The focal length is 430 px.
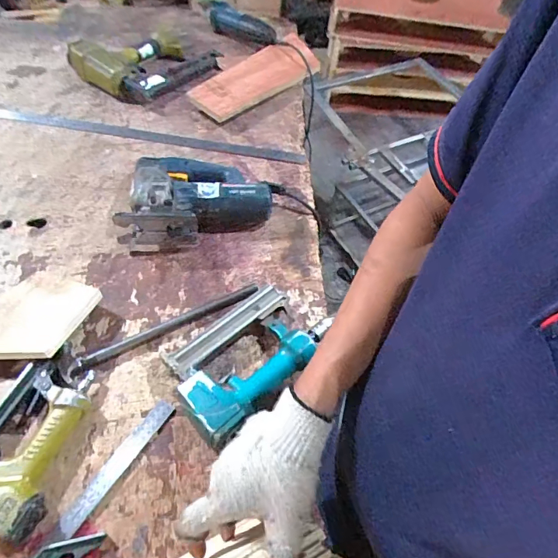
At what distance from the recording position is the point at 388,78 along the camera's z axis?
1.90 m

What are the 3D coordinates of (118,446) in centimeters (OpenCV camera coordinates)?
(-20.9, 21.8, 56.6)

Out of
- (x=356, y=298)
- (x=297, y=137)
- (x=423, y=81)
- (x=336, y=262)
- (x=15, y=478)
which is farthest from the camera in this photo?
(x=423, y=81)

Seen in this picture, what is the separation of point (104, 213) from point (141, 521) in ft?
1.71

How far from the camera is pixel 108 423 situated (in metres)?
0.58

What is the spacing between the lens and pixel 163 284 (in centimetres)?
71.5

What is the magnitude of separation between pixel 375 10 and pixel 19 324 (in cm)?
198.6

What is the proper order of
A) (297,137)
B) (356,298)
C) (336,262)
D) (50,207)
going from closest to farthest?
(356,298) < (50,207) < (297,137) < (336,262)

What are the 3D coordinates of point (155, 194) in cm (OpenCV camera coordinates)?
(-20.9, -14.2, 73.1)

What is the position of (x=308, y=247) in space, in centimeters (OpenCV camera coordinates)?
(5.2, -5.6, 77.9)

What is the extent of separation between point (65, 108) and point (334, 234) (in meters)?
1.06

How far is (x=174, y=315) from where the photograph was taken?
0.69 metres

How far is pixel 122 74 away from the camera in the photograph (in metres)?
0.97

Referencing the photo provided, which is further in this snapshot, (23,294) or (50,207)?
(50,207)

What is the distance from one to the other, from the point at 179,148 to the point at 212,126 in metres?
0.09

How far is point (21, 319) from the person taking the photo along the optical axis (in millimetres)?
627

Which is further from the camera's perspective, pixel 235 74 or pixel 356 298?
pixel 235 74

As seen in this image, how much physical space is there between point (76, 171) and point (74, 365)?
1.414 ft

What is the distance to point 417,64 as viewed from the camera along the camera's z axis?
71.56 inches

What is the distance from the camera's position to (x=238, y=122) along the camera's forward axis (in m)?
0.95

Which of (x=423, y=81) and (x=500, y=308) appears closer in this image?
(x=500, y=308)

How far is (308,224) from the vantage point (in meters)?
0.81

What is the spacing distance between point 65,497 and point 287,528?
328 millimetres
